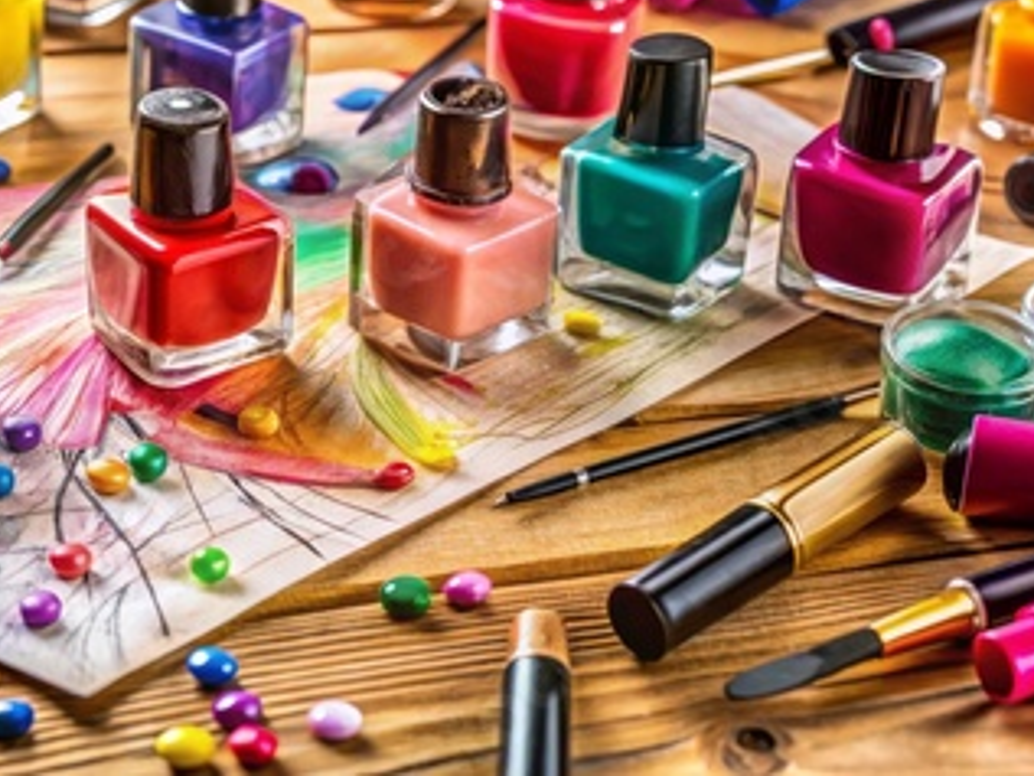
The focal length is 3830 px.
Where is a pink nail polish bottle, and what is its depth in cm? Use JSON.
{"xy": [455, 239], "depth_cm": 82.9}
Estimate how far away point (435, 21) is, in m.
1.01
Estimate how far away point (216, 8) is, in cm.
91.5
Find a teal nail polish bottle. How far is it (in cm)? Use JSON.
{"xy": [657, 190], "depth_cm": 85.1}
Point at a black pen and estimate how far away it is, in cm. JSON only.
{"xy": [689, 445], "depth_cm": 81.2}
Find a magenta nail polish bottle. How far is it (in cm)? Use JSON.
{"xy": [882, 194], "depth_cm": 84.4}
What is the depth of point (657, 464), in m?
0.81
